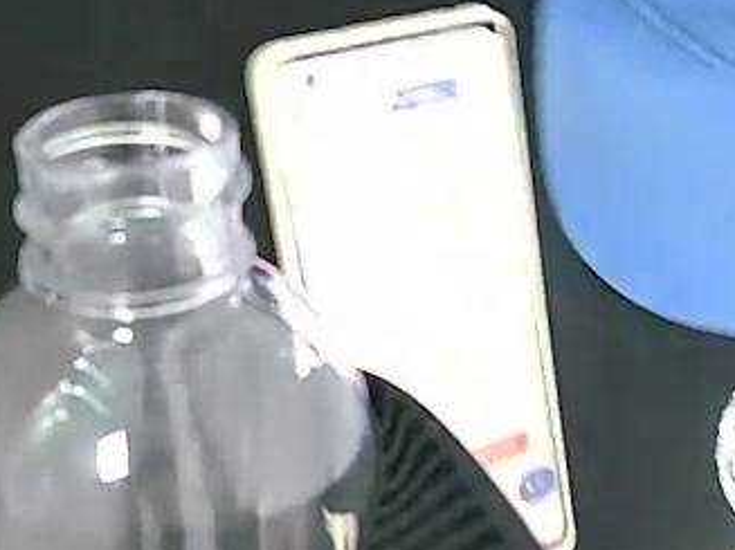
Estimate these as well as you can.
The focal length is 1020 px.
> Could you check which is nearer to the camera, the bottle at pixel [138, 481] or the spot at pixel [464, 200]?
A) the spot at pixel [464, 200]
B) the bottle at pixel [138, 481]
B
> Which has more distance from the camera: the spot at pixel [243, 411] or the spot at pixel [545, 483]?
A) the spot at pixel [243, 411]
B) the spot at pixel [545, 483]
B
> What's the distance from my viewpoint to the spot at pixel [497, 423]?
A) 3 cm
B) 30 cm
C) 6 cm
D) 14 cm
B
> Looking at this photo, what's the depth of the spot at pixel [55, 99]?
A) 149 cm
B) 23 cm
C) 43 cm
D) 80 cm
B
